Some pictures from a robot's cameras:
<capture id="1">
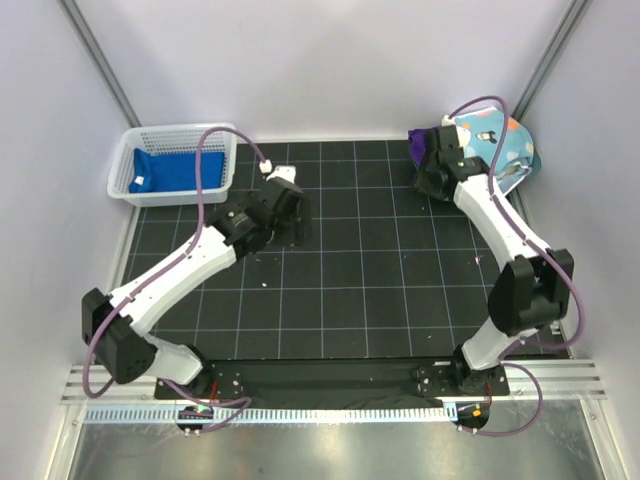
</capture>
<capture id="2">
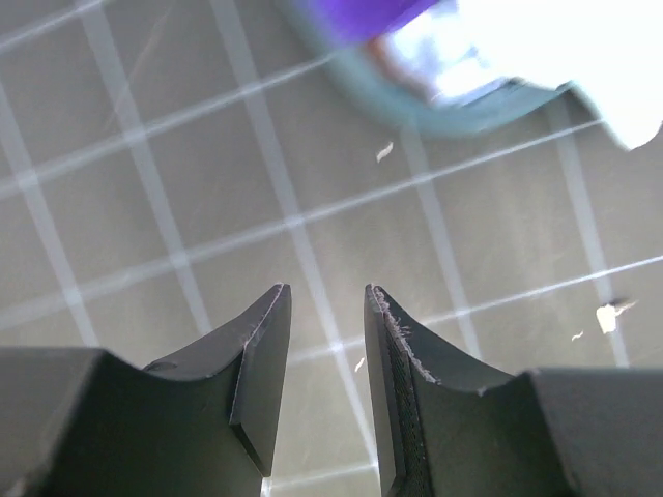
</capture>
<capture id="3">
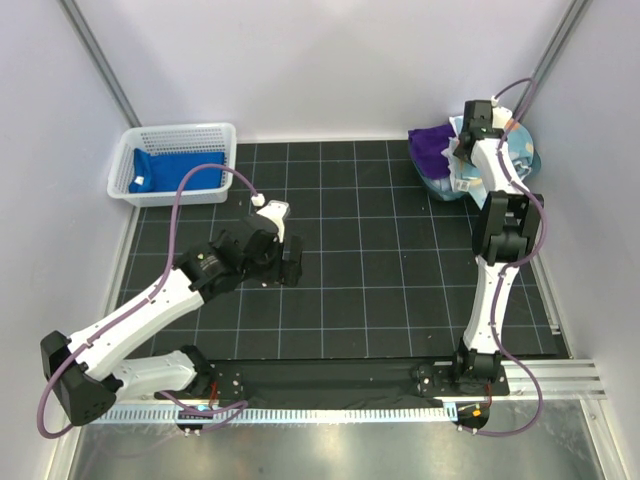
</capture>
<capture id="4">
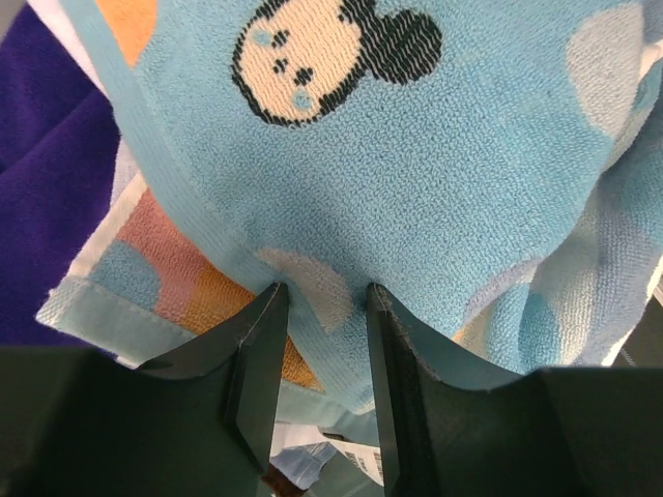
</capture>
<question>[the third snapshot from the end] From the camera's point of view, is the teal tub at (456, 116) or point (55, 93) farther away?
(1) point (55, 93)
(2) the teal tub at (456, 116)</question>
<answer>(1) point (55, 93)</answer>
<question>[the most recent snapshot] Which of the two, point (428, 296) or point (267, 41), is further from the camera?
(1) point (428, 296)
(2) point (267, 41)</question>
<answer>(1) point (428, 296)</answer>
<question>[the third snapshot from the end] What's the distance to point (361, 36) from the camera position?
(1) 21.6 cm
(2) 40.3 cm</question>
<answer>(1) 21.6 cm</answer>
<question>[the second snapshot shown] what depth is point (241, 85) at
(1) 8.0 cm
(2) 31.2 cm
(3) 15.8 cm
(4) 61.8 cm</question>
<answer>(2) 31.2 cm</answer>
